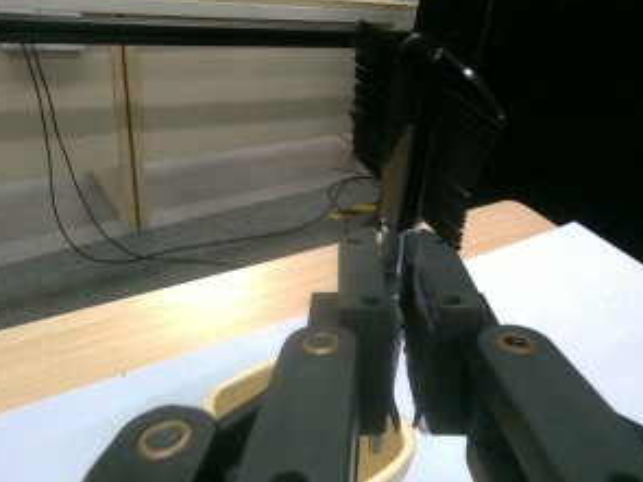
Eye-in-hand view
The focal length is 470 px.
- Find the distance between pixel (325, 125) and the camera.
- Approx. 5.8 ft.
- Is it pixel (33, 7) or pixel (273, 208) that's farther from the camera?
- Pixel (273, 208).
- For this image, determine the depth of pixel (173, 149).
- Approx. 4.8 ft.
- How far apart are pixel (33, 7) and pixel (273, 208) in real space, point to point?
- Approx. 3.5 ft.
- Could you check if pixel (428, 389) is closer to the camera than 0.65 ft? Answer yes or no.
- Yes.
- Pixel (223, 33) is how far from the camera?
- Approx. 3.1 ft.
